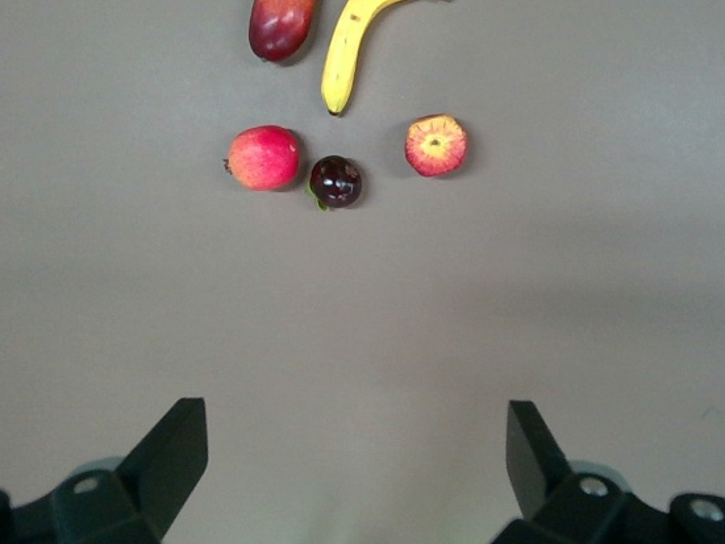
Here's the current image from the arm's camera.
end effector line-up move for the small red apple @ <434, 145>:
Right by 0.059 m, then up by 0.122 m
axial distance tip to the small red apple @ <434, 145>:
0.393 m
